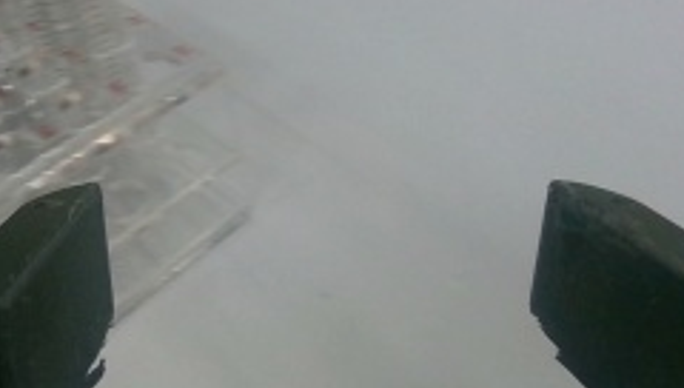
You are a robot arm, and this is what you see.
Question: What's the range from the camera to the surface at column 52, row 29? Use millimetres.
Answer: 197 millimetres

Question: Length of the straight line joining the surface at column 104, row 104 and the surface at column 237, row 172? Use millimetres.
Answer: 84 millimetres

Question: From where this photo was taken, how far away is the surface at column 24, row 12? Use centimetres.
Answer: 20.3 centimetres

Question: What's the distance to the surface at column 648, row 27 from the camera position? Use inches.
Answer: 12.3 inches

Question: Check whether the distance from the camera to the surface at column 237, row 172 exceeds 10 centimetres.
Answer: Yes

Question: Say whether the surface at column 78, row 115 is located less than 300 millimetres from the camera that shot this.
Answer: Yes

